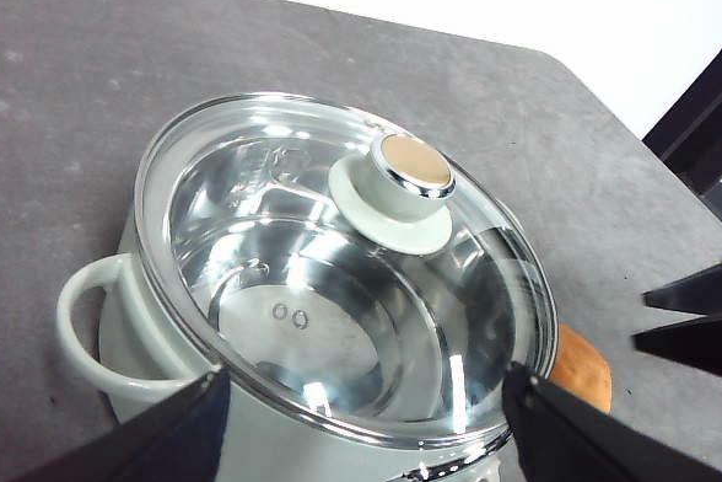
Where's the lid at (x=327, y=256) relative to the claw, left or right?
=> left
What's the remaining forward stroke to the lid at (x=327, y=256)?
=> roughly 261 millimetres
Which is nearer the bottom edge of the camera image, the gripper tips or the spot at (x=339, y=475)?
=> the spot at (x=339, y=475)
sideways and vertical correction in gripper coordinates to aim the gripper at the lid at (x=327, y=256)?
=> left 29 millimetres / down 58 millimetres
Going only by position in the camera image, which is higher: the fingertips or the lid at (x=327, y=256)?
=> the lid at (x=327, y=256)
